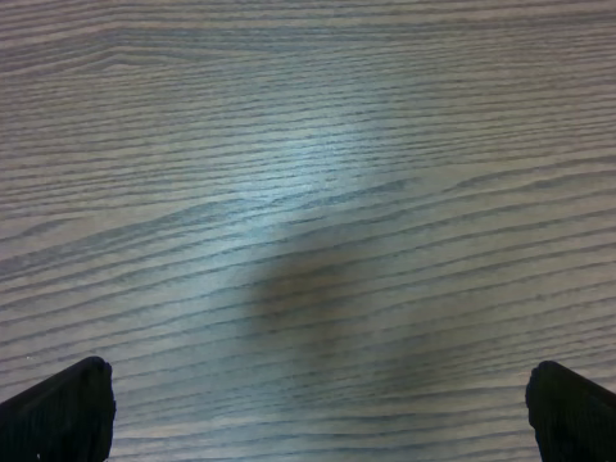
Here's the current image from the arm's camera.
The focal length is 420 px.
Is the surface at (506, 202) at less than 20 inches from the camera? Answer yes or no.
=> yes
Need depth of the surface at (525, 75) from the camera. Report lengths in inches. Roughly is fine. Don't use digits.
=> nine inches
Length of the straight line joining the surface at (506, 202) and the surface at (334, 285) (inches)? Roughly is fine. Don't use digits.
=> four inches
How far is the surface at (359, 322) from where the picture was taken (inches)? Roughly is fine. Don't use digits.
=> nine inches
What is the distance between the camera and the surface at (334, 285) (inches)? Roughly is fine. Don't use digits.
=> nine inches
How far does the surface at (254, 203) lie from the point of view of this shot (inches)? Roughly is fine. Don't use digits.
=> nine inches
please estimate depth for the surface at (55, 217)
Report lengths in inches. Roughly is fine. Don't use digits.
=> nine inches
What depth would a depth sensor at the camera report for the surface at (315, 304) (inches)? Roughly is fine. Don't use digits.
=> nine inches
